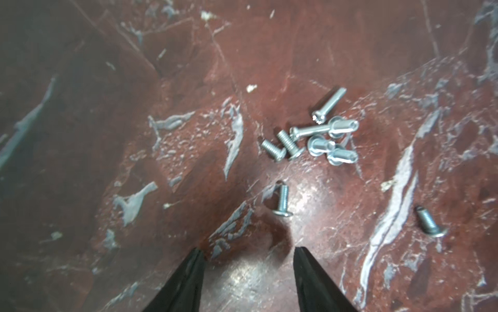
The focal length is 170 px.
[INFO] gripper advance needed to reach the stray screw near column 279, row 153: 0.022 m.
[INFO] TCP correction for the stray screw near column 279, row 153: Right by 0.017 m / up by 0.047 m.
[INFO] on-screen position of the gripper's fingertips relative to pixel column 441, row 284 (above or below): Above.
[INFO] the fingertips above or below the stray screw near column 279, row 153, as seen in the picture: Below.
